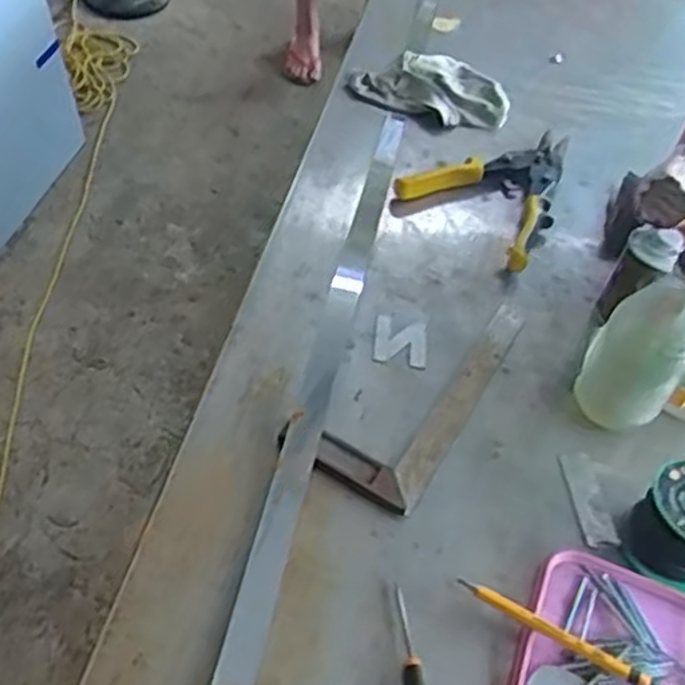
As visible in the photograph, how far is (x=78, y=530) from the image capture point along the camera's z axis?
1.38 metres

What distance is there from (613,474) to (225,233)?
4.398ft

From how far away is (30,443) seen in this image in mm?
1480

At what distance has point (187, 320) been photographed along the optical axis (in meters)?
1.68

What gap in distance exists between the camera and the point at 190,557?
0.58 metres

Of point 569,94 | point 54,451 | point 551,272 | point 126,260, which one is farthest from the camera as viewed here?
point 126,260

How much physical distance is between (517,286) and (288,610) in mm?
389

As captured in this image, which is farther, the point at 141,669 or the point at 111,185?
the point at 111,185

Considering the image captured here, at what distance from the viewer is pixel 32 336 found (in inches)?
64.19

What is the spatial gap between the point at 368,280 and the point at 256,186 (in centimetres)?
125.1

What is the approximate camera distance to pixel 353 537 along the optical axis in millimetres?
609

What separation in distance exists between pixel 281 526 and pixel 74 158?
1.55 m

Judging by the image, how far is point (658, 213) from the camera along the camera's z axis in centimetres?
66.1

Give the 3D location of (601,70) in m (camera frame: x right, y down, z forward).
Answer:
(0.329, -0.348, 1.061)

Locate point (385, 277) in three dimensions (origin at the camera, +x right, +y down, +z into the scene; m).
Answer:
(0.041, -0.063, 0.801)

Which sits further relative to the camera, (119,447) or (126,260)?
(126,260)

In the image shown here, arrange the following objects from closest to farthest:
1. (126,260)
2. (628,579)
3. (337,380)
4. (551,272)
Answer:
(628,579) < (337,380) < (551,272) < (126,260)

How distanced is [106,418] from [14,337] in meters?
0.28

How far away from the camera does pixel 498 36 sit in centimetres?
114.5

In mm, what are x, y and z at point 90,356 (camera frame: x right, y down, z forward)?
(-500, 29, 1607)

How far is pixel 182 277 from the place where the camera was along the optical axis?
1785 mm

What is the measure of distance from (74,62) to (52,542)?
4.679ft

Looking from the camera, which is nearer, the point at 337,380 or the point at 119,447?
the point at 337,380
